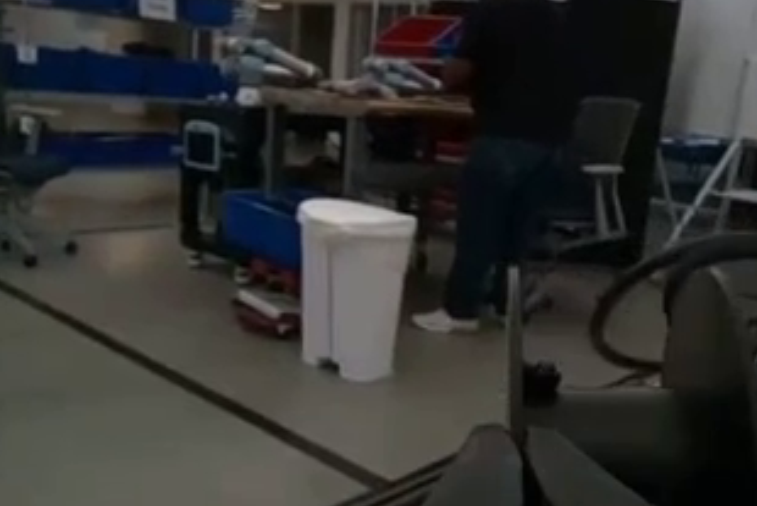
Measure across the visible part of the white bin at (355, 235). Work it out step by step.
Real size ≈ 35.1 cm
Opposite edges: (303, 283), (400, 299)
Size in pixels = √((400 − 303)² + (299 − 283)²) = 98 px
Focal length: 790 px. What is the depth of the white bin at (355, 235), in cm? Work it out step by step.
Depth = focal length × real size ÷ size in pixels = 790 × 35.1 ÷ 98 = 282.9 cm
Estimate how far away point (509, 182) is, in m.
3.277
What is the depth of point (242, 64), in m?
3.588
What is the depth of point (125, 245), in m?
4.413
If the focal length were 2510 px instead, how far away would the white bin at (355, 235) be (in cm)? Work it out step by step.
Depth = focal length × real size ÷ size in pixels = 2510 × 35.1 ÷ 98 = 899.0 cm
